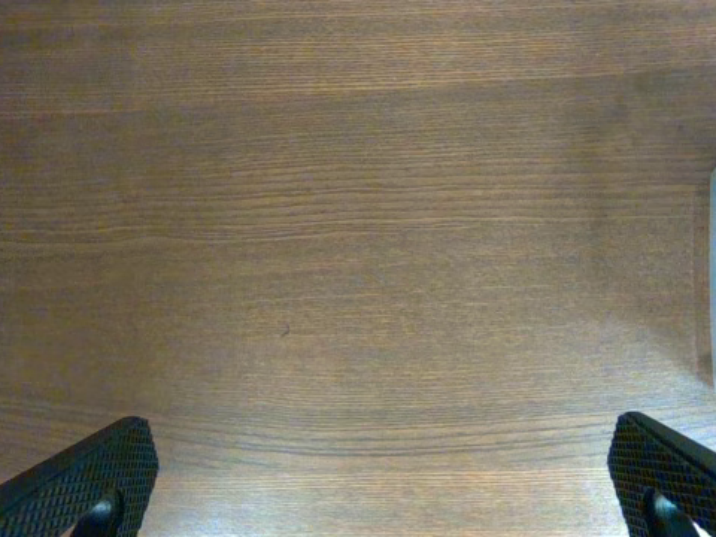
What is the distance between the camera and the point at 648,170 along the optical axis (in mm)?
330

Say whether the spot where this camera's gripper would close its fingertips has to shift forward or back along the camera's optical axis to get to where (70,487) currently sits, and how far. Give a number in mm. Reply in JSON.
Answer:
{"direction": "back", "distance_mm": 21}

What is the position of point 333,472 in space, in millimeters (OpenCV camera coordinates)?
(-18, 149, 356)

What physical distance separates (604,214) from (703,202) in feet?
0.227

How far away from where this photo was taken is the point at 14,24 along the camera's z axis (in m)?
0.388

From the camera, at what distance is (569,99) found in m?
0.337

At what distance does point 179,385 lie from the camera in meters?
0.370

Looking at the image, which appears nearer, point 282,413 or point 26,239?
point 282,413

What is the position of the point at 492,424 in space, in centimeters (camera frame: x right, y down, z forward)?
(9.7, 11.2, 34.2)

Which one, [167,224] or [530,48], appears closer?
[530,48]

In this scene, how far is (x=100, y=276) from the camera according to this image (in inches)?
14.88

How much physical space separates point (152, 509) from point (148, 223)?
8.53 inches

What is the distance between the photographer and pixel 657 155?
1.079 feet

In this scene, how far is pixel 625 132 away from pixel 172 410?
1.277 feet

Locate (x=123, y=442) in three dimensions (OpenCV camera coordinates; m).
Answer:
(-0.041, 0.031, 0.087)

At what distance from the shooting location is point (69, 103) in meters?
0.382

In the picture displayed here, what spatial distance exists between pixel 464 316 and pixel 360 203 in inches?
4.39

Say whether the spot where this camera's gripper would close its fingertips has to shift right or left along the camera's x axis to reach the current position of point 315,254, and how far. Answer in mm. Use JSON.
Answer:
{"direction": "left", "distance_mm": 35}

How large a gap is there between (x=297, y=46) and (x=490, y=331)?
252mm

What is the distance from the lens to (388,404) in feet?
1.152

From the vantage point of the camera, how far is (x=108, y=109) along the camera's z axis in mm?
378

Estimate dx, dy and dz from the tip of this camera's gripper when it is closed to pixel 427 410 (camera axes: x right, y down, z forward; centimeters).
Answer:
(4.6, 6.9, 25.3)

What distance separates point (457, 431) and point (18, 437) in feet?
1.100

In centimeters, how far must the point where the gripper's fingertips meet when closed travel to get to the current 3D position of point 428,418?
26.8

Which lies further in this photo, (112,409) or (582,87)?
(112,409)
